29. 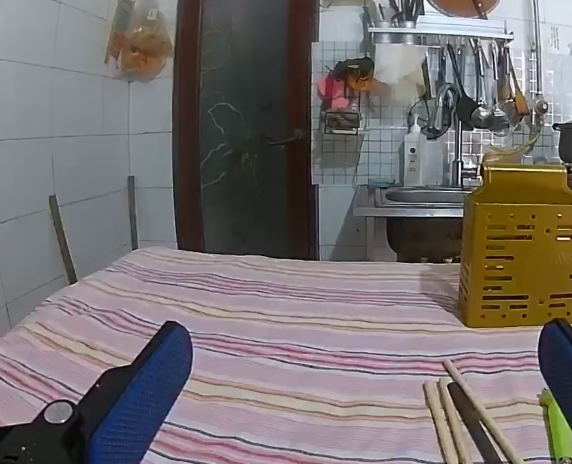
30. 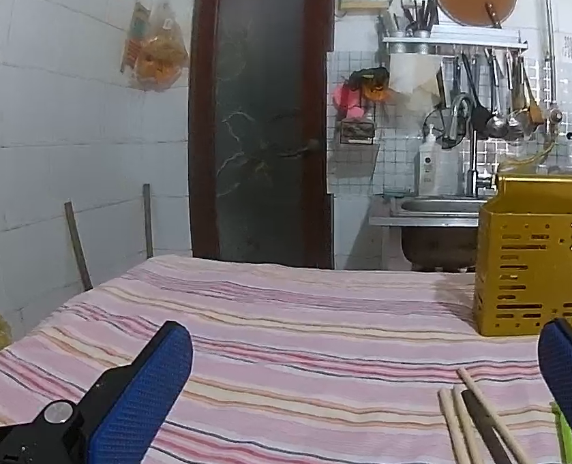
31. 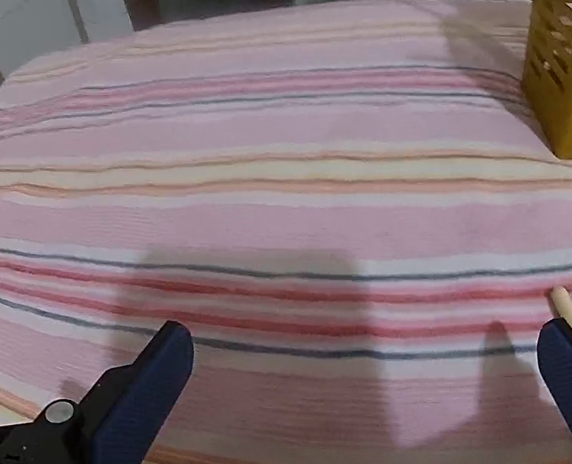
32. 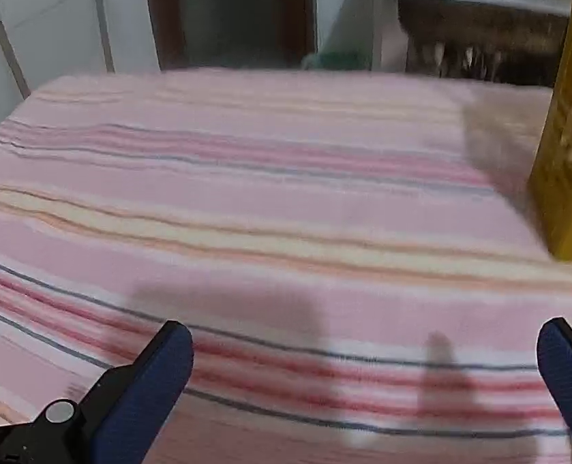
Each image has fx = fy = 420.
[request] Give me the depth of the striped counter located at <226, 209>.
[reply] 24 cm from the camera.
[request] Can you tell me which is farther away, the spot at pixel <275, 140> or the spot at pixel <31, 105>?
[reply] The spot at pixel <31, 105>, I'd say.
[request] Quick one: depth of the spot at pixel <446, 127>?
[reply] The camera is 28 cm from the spot at pixel <446, 127>.
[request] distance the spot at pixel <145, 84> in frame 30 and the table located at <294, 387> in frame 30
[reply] It's about 185 cm.
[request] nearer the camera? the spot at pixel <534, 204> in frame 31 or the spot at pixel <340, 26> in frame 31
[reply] The closer one is the spot at pixel <534, 204> in frame 31.
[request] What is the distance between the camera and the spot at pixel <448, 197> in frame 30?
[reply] Estimated at 152 cm.
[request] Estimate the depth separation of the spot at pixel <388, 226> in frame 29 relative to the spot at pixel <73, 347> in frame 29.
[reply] 91 cm behind.
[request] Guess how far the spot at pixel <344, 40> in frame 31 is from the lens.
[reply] Close to 27 cm.
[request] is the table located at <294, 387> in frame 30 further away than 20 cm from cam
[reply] Yes.
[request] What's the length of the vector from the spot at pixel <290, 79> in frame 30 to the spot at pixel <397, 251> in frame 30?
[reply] Estimated: 89 cm.
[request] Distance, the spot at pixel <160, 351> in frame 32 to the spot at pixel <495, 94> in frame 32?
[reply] I'd say 34 cm.
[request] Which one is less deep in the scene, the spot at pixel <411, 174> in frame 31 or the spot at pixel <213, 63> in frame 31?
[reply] The spot at pixel <411, 174> in frame 31 sits closer.
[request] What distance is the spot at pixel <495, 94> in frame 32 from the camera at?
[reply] That's 32 cm.
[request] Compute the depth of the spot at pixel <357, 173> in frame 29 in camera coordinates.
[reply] 170 cm from the camera.
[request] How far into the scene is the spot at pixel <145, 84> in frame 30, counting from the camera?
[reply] Maybe 184 cm.
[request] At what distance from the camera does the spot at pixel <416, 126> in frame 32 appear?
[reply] 29 cm from the camera.
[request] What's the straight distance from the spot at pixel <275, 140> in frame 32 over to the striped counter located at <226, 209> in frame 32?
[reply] Around 7 cm, point to point.
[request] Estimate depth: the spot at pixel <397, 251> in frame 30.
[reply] I'd estimate 132 cm.
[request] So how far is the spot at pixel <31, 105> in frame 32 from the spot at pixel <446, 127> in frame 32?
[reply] It comes to 41 cm.
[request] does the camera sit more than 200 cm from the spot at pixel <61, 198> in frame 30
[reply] No.
